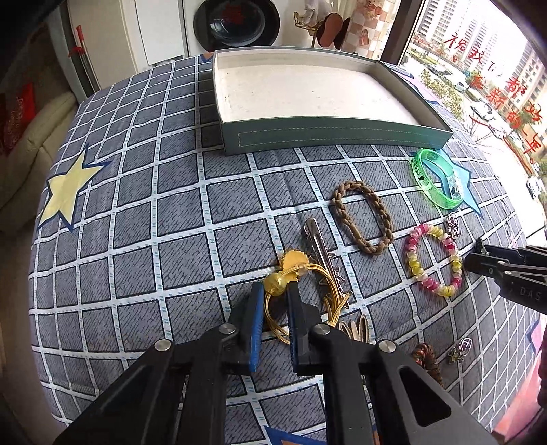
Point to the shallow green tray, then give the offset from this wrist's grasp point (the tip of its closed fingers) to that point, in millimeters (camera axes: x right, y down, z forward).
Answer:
(328, 135), offset (48, -123, 41)

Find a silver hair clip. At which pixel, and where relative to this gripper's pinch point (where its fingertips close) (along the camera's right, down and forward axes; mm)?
(321, 253), offset (30, -22, 4)

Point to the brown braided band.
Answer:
(362, 216)

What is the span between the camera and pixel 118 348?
0.10 m

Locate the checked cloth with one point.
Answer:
(144, 219)

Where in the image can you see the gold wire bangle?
(330,275)

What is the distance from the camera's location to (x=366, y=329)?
0.12 m

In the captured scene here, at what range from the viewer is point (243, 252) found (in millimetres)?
139

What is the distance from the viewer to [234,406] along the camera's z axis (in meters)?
0.10

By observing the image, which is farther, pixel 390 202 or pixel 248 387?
pixel 390 202

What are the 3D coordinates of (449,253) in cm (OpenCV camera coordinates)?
(16.5, 1.8, 15.1)

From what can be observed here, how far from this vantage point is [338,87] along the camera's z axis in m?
0.23

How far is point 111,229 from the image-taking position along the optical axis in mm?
136

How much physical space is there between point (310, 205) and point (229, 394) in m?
0.14

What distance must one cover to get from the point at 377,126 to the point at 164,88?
0.29 meters

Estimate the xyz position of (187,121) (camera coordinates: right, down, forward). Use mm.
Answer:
(-95, -121, 189)

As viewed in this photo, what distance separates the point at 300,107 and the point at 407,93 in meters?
0.20

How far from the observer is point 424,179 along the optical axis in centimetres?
17.1

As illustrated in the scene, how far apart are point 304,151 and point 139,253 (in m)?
0.16

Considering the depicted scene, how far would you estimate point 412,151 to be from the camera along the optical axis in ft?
0.66

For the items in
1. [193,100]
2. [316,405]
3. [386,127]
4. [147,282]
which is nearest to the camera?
[316,405]

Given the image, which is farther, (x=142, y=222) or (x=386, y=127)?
(x=386, y=127)
